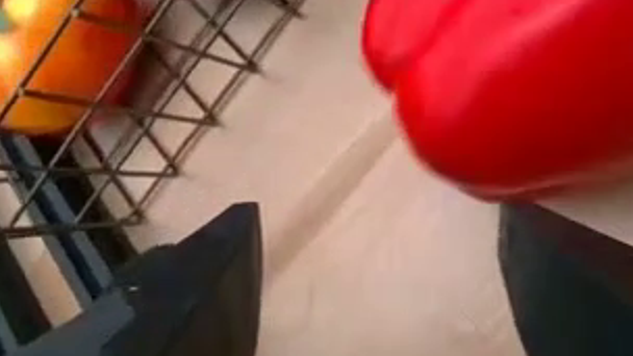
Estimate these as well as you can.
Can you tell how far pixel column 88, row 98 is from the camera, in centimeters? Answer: The depth is 25.0 cm.
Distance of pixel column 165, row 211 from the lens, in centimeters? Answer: Pixel column 165, row 211 sits about 26.6 cm away.
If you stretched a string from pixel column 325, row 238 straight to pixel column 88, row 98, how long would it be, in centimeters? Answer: ~10.4 cm
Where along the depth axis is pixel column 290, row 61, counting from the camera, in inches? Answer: 9.6 in from the camera.
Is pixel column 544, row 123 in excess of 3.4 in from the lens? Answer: Yes
